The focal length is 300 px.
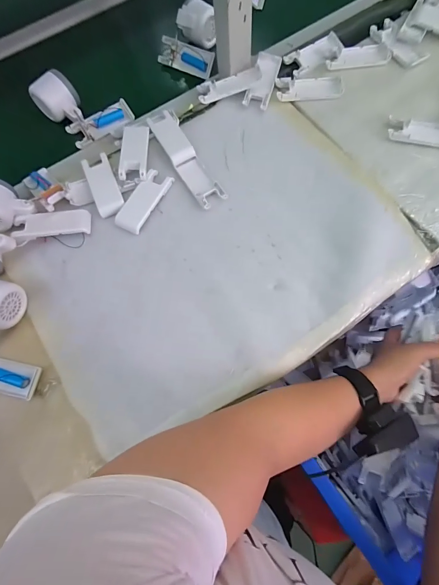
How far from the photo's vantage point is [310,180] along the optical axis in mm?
427

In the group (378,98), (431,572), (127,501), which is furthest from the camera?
(378,98)

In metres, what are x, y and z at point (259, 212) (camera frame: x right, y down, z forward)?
(0.056, -0.111, 0.424)

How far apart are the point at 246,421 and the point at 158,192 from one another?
13.04 inches

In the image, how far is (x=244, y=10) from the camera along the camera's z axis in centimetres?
41.5

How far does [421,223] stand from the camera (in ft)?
1.347

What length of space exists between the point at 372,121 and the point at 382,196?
0.127m

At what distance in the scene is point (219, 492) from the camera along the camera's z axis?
23.4 centimetres

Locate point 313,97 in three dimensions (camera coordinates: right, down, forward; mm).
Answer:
(147, -305, 476)

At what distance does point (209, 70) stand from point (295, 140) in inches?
7.90

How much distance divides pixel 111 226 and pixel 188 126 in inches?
7.99

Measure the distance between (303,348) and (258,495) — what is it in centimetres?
16.6

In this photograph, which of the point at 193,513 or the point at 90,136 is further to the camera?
the point at 90,136

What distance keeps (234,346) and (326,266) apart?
0.156m

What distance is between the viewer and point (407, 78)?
47.6 centimetres

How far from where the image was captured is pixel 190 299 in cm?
39.6

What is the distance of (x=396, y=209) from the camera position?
41.0cm

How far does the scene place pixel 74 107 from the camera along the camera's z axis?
48.4 cm

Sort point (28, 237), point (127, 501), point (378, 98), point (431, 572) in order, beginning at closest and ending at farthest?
point (127, 501) → point (431, 572) → point (28, 237) → point (378, 98)

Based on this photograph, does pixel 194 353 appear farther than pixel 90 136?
No

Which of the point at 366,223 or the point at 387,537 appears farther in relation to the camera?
the point at 387,537

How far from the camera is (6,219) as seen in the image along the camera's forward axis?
1.377 ft

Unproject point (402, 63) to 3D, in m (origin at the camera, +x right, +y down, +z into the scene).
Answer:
(0.290, -0.363, 0.482)
